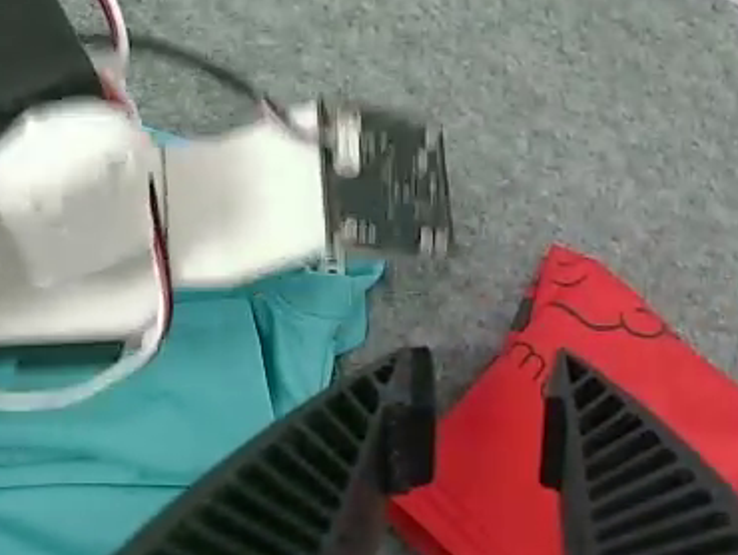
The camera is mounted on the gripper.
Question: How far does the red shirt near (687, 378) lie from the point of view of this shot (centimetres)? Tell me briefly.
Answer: The depth is 41.4 cm.

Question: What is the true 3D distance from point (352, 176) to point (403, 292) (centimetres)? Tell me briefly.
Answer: The distance is about 18.8 cm.

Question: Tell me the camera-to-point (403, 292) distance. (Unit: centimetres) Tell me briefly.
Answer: About 40.5 cm from the camera.

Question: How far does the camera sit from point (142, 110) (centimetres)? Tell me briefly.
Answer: Close to 39.0 cm.

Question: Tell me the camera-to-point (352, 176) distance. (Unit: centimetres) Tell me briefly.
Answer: 22.1 cm or so.

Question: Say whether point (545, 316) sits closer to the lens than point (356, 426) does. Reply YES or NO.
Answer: NO

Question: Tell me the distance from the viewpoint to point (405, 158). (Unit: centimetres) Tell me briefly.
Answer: Close to 22.6 cm.

